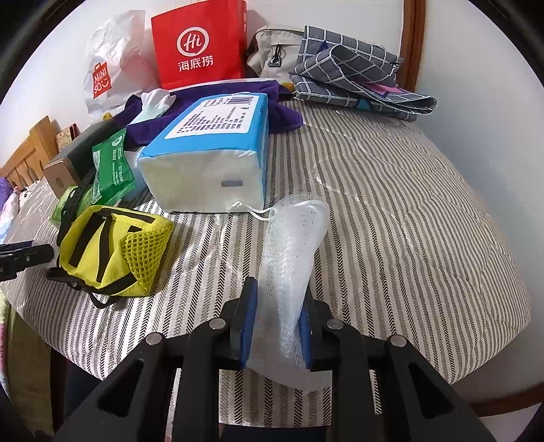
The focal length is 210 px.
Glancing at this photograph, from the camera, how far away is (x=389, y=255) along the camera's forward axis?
5.61 inches

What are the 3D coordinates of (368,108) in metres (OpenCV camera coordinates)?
(0.184, -0.245, 0.339)

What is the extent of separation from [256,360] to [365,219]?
133 mm

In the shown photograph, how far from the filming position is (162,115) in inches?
12.68

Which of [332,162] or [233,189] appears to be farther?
[332,162]

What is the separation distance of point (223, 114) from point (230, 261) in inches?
4.85

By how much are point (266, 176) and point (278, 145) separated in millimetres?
67

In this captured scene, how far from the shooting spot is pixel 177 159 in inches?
4.74

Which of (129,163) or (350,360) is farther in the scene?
(129,163)

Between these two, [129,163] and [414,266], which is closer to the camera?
[414,266]

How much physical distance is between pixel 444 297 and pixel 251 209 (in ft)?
0.559

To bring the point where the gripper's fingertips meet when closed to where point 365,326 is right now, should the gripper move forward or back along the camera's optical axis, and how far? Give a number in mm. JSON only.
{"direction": "back", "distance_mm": 18}

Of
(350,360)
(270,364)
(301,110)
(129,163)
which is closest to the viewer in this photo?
(350,360)

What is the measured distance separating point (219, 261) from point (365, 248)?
0.348ft

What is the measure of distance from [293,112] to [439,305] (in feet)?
0.888

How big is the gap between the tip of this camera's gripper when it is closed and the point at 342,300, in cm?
4.2

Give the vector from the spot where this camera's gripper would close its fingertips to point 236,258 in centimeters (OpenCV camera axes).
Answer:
(-2.9, -1.8, 1.1)

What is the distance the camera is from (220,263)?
137 mm

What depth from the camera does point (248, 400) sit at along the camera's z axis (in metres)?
0.084

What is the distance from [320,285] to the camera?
129mm

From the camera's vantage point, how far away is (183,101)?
366mm

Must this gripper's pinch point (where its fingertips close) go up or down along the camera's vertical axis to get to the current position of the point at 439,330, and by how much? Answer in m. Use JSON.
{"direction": "down", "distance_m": 0.035}

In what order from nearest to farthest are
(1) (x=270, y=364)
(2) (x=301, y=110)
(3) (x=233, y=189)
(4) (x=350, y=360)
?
(4) (x=350, y=360), (1) (x=270, y=364), (3) (x=233, y=189), (2) (x=301, y=110)

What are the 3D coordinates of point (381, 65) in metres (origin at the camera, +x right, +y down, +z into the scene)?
(0.257, -0.405, 0.344)

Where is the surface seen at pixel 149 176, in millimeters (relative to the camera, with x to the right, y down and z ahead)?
(-93, -40, 129)

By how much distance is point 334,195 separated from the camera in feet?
0.595

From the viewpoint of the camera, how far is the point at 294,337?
0.100 m
